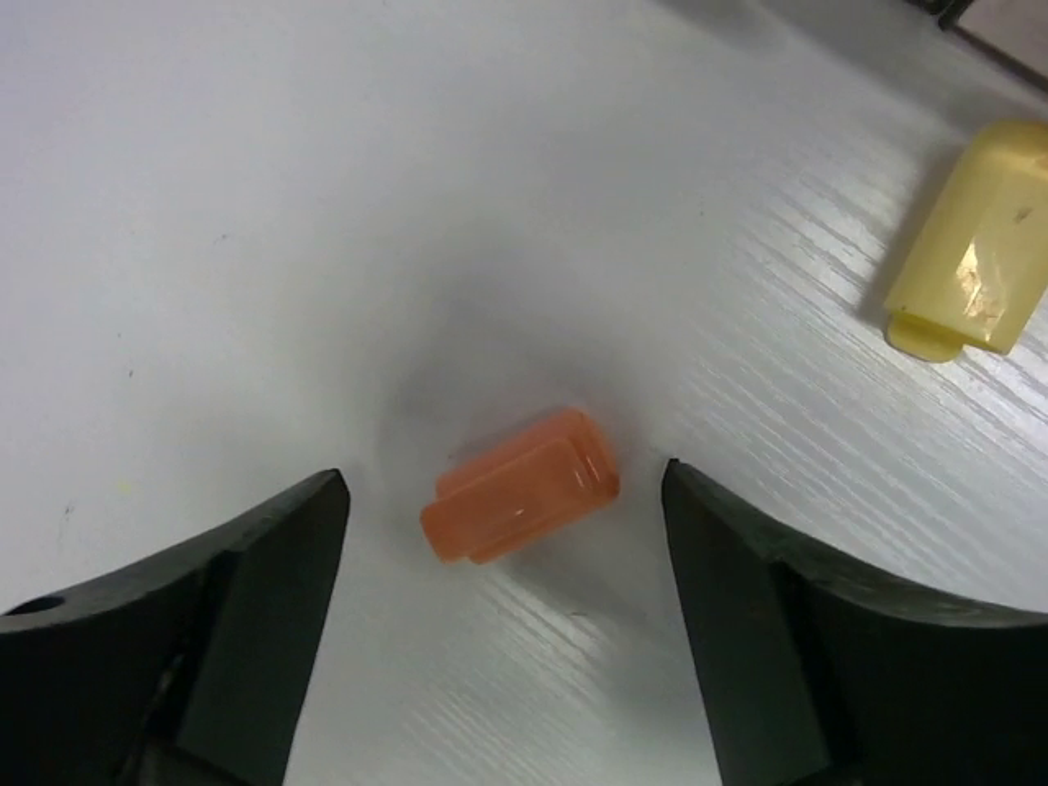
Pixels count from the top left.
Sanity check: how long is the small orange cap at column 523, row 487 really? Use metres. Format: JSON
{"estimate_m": 0.049}
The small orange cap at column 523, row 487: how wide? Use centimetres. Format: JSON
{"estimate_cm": 2.5}
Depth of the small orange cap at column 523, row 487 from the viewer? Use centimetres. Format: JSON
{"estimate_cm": 15.1}
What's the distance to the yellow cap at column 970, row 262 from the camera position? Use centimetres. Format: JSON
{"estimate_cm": 11.8}
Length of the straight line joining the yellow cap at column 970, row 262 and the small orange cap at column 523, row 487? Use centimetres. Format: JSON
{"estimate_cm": 10.0}
